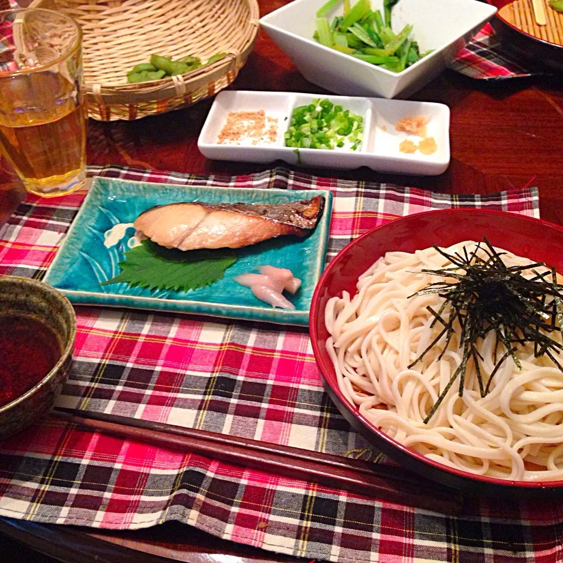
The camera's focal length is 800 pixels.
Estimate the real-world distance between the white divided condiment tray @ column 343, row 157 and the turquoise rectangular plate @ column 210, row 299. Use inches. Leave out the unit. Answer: 6.6
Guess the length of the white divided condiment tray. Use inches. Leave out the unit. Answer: 8.0
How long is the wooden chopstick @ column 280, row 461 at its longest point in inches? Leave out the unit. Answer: 9.5
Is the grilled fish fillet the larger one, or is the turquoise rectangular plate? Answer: turquoise rectangular plate
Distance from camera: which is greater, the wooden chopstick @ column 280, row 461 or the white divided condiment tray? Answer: white divided condiment tray
